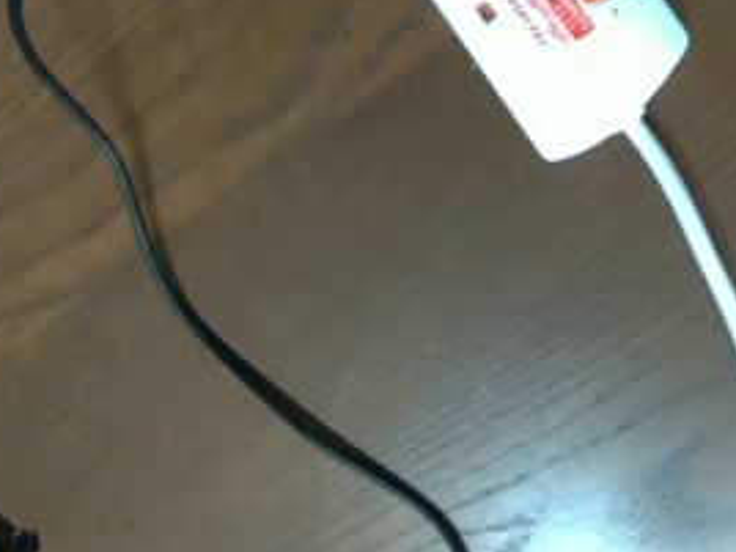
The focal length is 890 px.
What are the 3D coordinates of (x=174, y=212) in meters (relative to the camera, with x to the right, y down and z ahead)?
(-0.080, -0.027, 0.379)

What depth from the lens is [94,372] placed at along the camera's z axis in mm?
401

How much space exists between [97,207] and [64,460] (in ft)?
0.38

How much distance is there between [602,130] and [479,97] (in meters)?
0.05

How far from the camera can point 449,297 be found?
1.156 ft

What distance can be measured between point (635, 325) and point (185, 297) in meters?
0.18

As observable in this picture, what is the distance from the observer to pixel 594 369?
0.34m

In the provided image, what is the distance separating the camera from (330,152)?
356mm

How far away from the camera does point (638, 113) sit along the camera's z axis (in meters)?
0.30

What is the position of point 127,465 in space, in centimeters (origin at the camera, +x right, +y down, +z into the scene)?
(-10.5, 8.3, 40.5)

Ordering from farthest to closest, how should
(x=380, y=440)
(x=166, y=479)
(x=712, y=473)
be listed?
(x=166, y=479), (x=380, y=440), (x=712, y=473)

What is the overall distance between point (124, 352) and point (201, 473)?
6.2 cm

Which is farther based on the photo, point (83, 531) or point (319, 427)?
point (83, 531)

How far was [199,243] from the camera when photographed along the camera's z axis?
37.8cm

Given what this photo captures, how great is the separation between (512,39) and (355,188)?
8.8 centimetres

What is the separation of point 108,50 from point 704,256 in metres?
0.25

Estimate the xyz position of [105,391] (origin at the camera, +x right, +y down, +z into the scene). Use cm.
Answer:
(-11.3, 5.0, 40.2)

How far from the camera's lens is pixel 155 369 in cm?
39.3

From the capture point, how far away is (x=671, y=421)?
33.7 centimetres

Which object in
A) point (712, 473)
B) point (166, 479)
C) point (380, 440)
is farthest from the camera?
point (166, 479)

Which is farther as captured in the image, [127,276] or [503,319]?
[127,276]

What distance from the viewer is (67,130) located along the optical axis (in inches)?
15.18
